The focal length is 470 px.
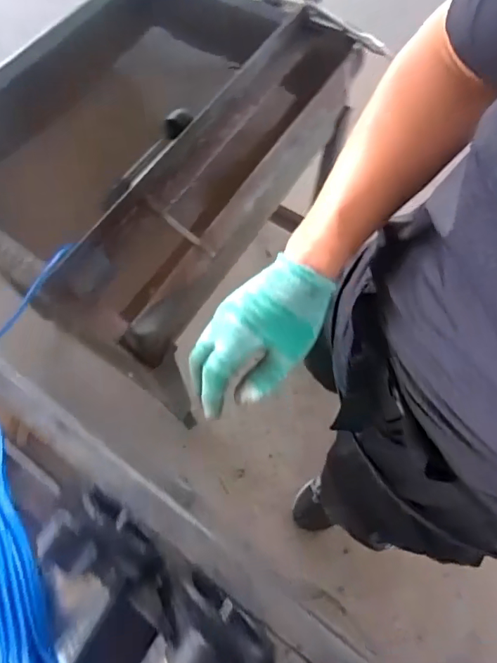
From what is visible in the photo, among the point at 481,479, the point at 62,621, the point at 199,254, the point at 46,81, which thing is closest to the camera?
the point at 481,479

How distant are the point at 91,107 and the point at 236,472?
3.269 feet

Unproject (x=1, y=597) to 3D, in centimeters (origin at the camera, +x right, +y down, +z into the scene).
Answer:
(-21.4, 22.0, 44.1)

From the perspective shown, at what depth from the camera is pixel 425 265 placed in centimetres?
33.3

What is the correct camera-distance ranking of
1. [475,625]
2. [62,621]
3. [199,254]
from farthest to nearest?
[475,625]
[199,254]
[62,621]

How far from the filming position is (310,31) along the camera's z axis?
79.0 centimetres

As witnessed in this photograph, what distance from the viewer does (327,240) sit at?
1.307 feet

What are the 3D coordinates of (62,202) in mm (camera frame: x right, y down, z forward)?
(-463, -326, 1095)

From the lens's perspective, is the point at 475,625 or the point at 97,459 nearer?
the point at 97,459

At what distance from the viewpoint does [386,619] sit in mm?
1250

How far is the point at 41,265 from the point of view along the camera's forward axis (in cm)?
67.7

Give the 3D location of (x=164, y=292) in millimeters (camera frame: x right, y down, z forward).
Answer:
(-118, -61, 636)

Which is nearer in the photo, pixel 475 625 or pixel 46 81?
pixel 46 81

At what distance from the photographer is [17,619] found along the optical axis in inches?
16.92

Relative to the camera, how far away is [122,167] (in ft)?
3.71

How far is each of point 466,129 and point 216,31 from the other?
0.82m

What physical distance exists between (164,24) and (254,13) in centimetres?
22.7

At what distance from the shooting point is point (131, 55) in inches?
38.47

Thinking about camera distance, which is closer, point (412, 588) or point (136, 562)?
point (136, 562)

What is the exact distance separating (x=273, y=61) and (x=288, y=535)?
112.6cm

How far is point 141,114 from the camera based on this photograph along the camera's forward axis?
1.06m

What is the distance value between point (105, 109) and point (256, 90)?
442mm

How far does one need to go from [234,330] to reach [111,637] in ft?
1.15
